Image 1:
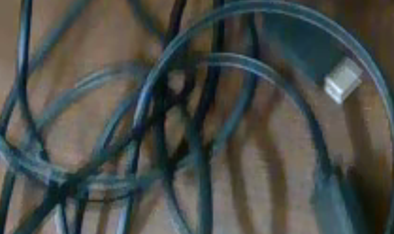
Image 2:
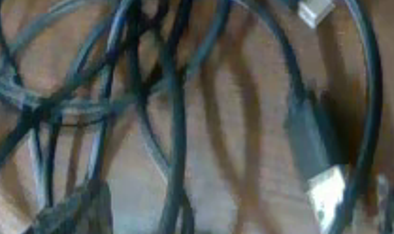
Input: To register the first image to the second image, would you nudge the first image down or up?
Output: up
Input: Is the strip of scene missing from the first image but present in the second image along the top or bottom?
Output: bottom
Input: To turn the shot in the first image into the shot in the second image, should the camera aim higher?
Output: no
